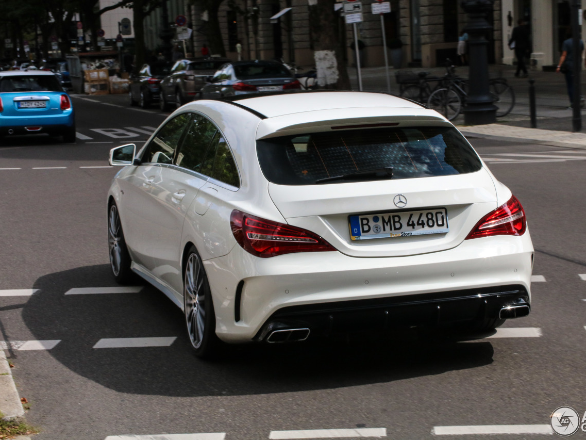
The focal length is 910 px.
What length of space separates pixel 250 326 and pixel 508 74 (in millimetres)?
31757

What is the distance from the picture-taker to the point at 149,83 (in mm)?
31347

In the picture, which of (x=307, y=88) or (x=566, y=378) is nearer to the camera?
(x=566, y=378)

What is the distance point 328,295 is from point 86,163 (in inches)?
495

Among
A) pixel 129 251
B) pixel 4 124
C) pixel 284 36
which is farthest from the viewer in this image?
pixel 284 36

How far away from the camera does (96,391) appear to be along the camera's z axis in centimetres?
478

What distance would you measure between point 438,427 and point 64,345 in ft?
8.62

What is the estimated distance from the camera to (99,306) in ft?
21.8

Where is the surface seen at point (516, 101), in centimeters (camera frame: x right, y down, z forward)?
(595, -314, 2415)

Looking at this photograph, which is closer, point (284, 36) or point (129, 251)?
point (129, 251)

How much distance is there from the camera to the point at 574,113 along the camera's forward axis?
17.3 meters

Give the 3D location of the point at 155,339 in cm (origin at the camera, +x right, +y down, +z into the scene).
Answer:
(-86, 75, 571)

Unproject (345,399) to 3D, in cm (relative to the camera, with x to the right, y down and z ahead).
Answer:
(26, 89, 450)

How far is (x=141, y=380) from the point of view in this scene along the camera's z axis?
16.1 ft

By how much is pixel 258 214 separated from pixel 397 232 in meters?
0.71

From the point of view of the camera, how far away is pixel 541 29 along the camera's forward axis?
115ft

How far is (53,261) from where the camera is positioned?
27.0 ft

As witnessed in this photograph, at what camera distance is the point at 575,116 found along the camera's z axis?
1732 cm

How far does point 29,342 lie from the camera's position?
5741mm

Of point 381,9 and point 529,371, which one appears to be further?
point 381,9

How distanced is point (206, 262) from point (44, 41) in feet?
243

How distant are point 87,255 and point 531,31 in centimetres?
3103

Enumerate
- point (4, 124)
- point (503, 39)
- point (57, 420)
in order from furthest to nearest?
point (503, 39) > point (4, 124) > point (57, 420)
